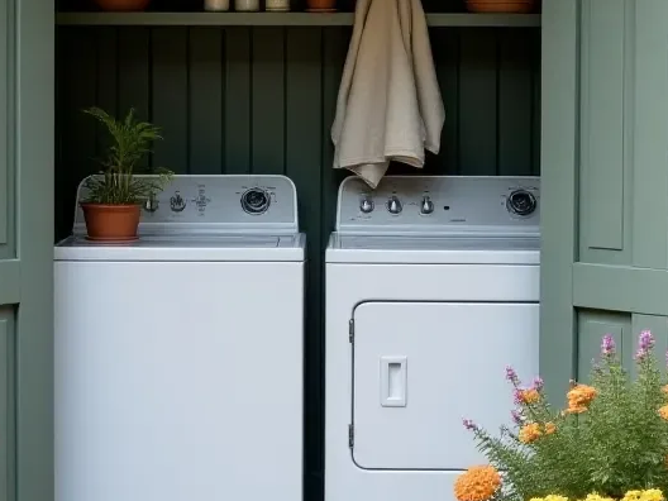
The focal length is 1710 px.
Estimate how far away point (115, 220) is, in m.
4.832
